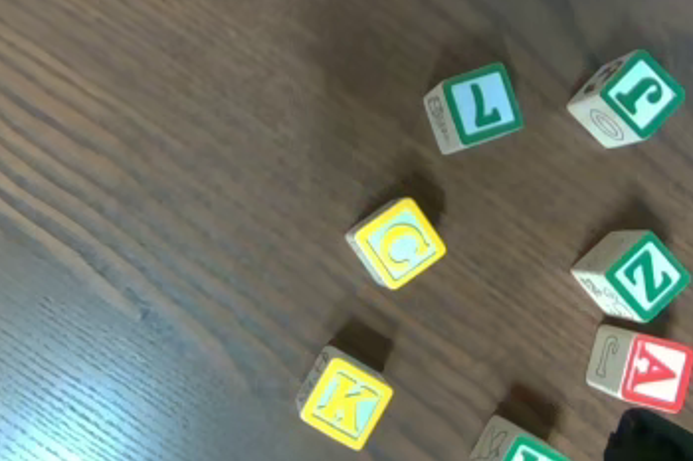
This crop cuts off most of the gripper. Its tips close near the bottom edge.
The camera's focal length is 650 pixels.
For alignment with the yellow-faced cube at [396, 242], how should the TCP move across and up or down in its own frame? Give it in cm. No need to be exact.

right by 4 cm, then down by 6 cm

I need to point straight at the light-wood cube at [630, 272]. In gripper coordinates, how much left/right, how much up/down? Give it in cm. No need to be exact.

right by 15 cm, then down by 7 cm

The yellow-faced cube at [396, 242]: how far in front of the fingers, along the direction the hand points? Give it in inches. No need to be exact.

7 in

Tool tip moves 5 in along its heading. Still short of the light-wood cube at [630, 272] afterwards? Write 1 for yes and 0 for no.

1

